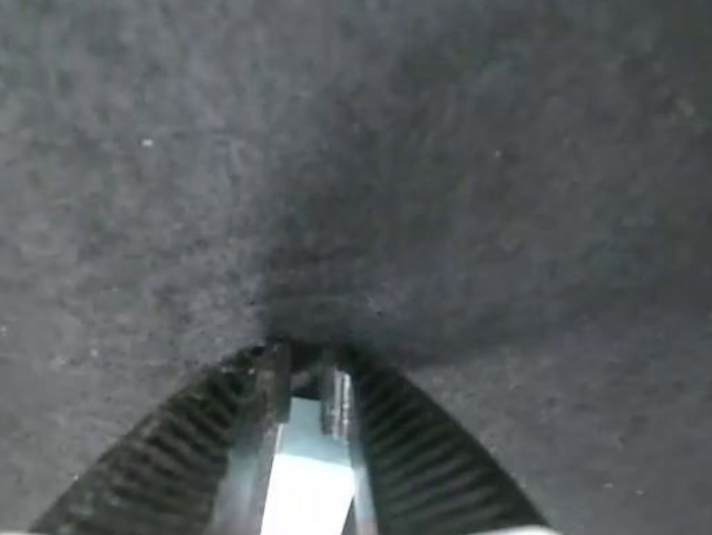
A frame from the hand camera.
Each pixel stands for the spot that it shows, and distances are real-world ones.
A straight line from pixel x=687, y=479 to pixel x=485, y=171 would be 0.096 metres long.
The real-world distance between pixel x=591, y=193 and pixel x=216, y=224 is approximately 0.063 metres.
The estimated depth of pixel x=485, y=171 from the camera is 0.101 metres.
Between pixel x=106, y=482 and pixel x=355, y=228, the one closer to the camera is pixel x=106, y=482.
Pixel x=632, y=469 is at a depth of 0.146 metres.
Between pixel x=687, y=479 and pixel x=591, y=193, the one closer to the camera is pixel x=591, y=193.
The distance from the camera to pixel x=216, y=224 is 0.109 metres.
